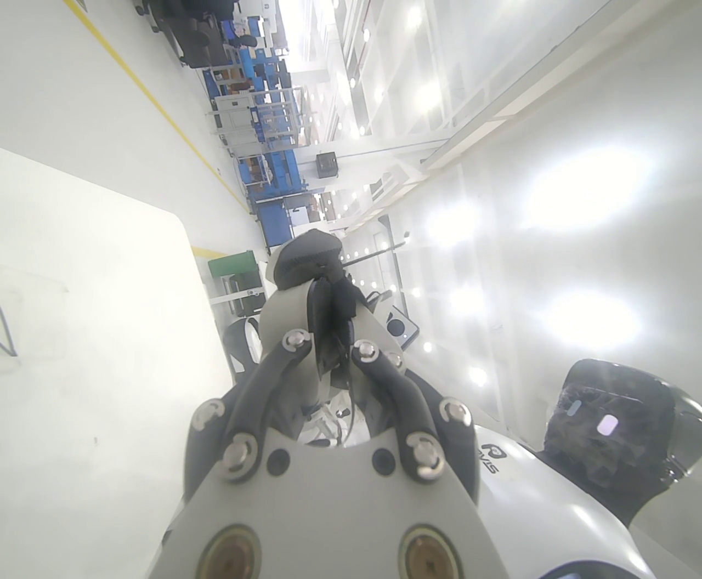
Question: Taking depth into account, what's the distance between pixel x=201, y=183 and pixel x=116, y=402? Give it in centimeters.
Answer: The distance is about 339.5 cm.

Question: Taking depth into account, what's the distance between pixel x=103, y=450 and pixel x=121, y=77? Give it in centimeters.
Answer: The distance is about 268.4 cm.

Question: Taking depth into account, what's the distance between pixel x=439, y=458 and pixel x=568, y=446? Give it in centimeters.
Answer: The distance is about 60.3 cm.

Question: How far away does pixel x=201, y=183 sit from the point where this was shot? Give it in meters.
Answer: About 3.094 m from the camera.

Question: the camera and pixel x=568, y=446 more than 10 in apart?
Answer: yes

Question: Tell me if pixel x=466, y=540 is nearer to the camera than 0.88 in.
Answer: no

